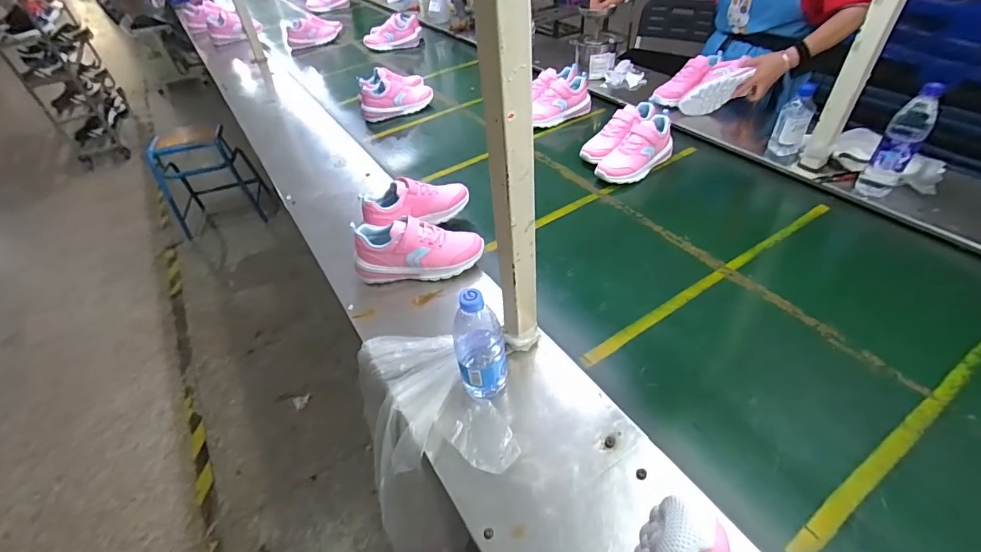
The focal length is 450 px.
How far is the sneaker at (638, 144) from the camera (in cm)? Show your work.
Opposite edges: (604, 181), (669, 117)
Physical size across the line of sight ≈ 23.9 cm
Size in the image = √((669 − 604)² + (181 − 117)²) = 91 px
Depth = focal length × physical size / size in the image = 450 × 23.9 / 91 = 118.2 cm
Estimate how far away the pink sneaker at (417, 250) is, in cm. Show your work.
Opposite edges: (354, 251), (484, 246)
Physical size across the line of sight ≈ 25.8 cm
Size in the image = √((484 − 354)² + (251 − 246)²) = 130 px
Depth = focal length × physical size / size in the image = 450 × 25.8 / 130 = 89.3 cm
